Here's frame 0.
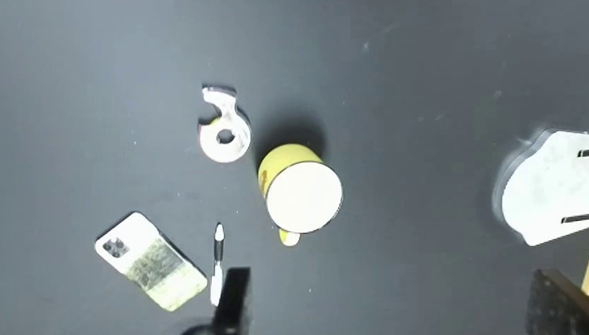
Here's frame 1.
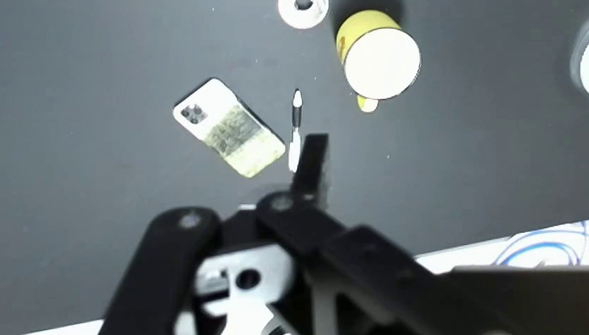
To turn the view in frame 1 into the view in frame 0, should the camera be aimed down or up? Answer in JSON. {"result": "up"}
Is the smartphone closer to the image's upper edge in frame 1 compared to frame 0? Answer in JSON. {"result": "yes"}
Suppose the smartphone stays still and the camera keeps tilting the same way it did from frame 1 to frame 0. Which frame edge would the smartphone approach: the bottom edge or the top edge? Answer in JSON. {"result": "the bottom edge"}
